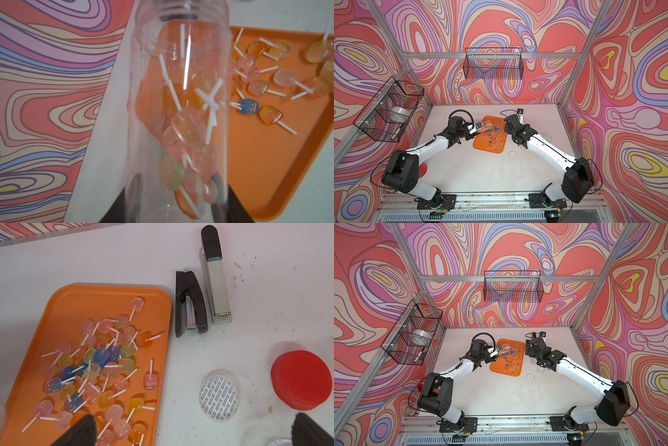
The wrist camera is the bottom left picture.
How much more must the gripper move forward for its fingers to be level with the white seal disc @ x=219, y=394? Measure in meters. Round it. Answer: 0.15 m.
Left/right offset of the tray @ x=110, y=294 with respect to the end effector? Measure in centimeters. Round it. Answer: 16 cm to the left.
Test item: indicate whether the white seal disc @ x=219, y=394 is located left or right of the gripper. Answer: Right.
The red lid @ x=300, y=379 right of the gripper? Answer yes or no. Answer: Yes.
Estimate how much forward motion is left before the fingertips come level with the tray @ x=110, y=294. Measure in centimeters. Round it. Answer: 28 cm.
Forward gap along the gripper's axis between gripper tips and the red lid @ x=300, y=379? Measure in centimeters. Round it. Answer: 13 cm.
